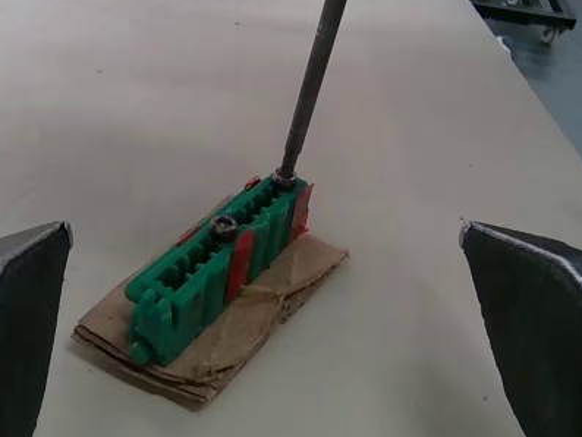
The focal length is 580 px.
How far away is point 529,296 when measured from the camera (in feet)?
0.27

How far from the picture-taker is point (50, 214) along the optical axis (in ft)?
0.40

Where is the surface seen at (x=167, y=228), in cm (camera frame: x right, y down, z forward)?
(-2.7, 0.2, 12.4)

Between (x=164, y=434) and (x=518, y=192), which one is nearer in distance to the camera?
(x=164, y=434)

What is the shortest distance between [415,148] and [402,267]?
0.04 metres

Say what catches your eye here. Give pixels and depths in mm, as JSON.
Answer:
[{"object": "small green-and-brown block", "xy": [219, 269], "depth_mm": 100}]

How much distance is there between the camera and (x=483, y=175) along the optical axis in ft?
0.49

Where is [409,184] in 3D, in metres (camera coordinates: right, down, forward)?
(0.028, -0.008, 0.142)

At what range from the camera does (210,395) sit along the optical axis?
9.5cm

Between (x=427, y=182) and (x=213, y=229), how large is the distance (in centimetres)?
6.2

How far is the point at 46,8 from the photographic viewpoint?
7.90 inches

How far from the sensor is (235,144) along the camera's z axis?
14.8 cm

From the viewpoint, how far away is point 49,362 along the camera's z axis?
0.09 m

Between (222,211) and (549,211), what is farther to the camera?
(549,211)

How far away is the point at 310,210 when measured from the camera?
132 mm

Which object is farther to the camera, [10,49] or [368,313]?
[10,49]

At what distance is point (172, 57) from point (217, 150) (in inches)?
2.03
